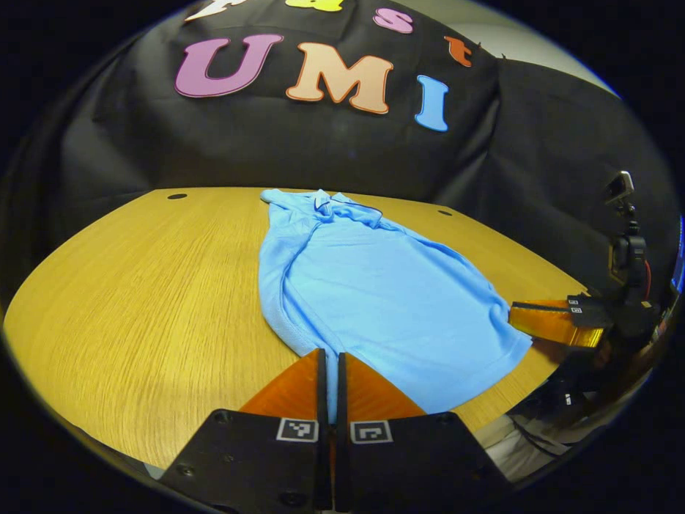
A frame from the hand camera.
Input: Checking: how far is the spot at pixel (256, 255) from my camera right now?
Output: The spot at pixel (256, 255) sits about 0.276 meters away.
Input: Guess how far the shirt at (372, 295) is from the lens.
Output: 0.238 meters.
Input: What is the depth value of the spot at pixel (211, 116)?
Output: About 0.470 meters.
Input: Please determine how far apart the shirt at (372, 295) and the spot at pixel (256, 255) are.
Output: Best guess: 0.150 meters.
